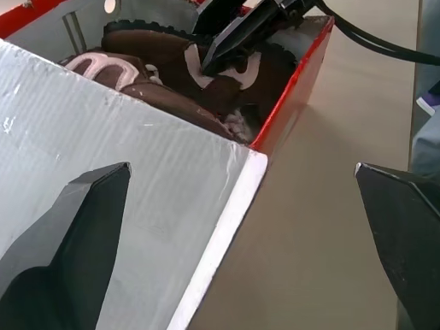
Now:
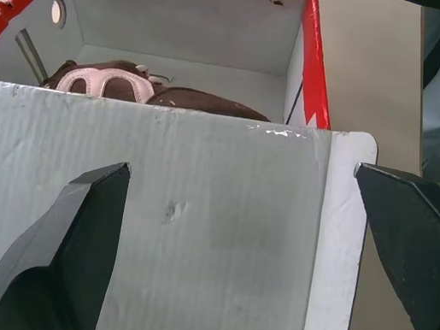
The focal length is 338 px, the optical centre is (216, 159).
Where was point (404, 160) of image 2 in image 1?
[391, 158]
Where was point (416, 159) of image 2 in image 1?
[403, 157]
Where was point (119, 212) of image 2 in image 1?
on the gripper
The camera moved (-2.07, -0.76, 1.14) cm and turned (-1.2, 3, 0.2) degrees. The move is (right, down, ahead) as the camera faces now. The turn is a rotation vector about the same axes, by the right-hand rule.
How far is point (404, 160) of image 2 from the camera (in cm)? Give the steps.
Match in image 1: (391, 158)
Lens distortion: small
Corrected for the turn = (391, 158) rotated by (1.2, -3, -0.2) degrees = (369, 150)
Disparity in x = 369 - 404 = -35 px
Pixels from centre = 369 - 216 = 153 px
Depth = (focal length × move right - pixels from centre × move ahead) / disparity = (338 × (-2.07) - 153 × 1.14) / (-35) = (-699.66 - 174.42) / (-35) = -874.08 / (-35) = 25.0 cm
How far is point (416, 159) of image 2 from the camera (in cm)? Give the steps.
Match in image 1: (403, 157)
Lens distortion: small
Corrected for the turn = (403, 157) rotated by (1.2, -3, -0.2) degrees = (381, 149)
Disparity in x = 381 - 416 = -35 px
Pixels from centre = 381 - 216 = 165 px
Depth = (focal length × move right - pixels from centre × move ahead) / disparity = (338 × (-2.07) - 165 × 1.14) / (-35) = (-699.66 - 188.1) / (-35) = -887.76 / (-35) = 25.4 cm
